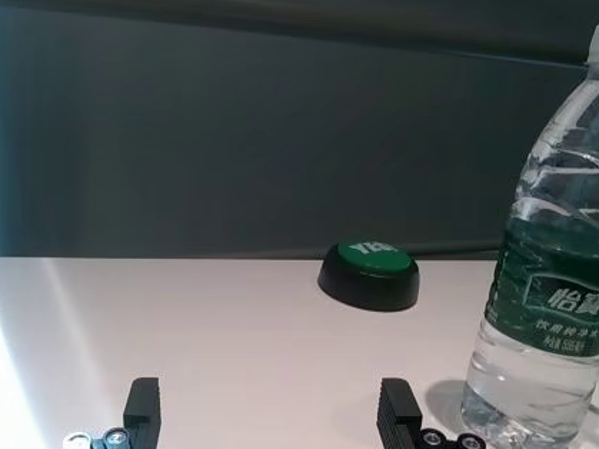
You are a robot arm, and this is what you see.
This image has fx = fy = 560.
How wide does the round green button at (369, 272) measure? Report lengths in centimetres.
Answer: Roughly 8.3 centimetres
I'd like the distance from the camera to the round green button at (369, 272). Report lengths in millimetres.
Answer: Roughly 462 millimetres
